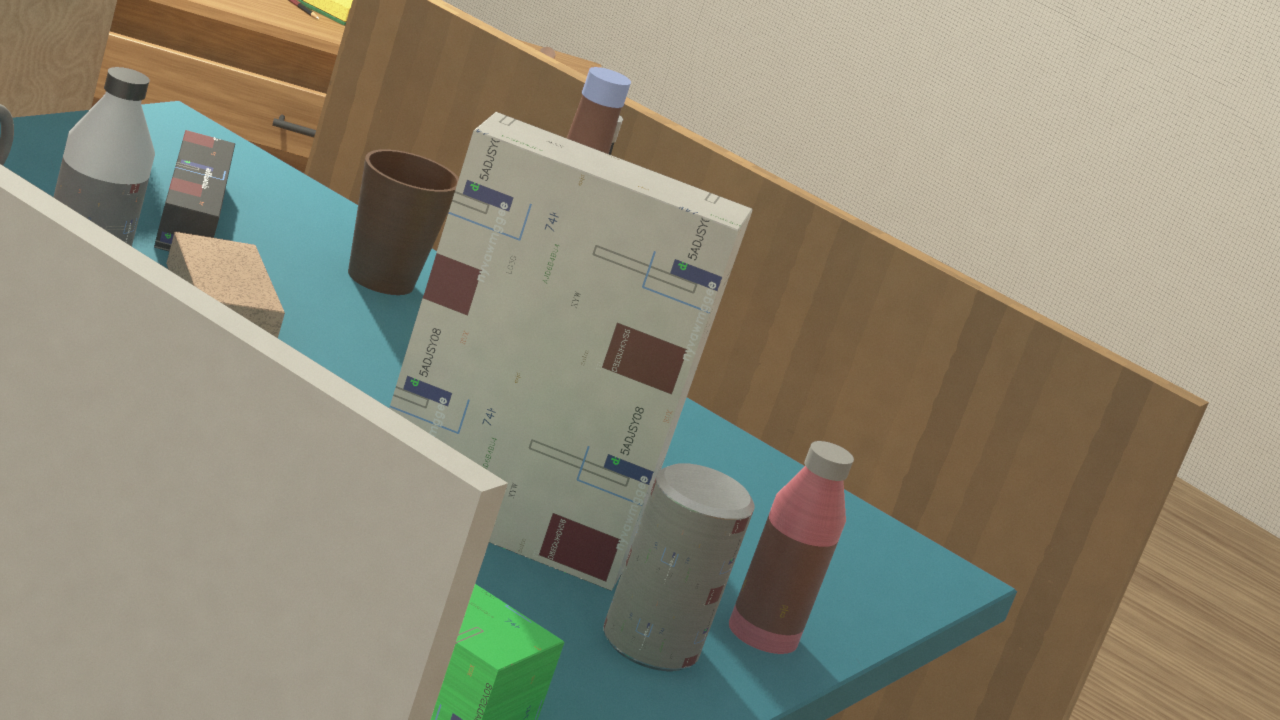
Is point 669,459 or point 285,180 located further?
point 285,180

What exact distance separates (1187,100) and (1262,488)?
74.9cm

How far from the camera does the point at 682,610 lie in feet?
5.253

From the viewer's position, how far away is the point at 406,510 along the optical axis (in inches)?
45.66

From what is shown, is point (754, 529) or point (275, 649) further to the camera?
point (754, 529)

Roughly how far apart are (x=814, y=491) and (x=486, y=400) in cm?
22.6

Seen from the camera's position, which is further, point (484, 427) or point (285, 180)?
point (285, 180)

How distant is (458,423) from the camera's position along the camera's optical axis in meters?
1.686

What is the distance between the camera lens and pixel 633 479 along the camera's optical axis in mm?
1671

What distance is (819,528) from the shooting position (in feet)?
5.434

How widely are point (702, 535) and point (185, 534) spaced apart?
43.0cm

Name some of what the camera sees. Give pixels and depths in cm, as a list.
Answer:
- bottle (793, 553): 166.4 cm
- box (228, 277): 190.6 cm

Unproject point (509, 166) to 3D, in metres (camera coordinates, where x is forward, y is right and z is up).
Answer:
(1.620, -0.084, 0.125)

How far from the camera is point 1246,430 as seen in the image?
4760mm

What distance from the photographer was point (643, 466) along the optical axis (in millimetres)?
1667

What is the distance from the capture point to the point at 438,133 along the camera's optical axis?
7.986 ft

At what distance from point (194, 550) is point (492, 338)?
17.77 inches

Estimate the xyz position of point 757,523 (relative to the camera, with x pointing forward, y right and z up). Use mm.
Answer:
(1871, 88, -122)
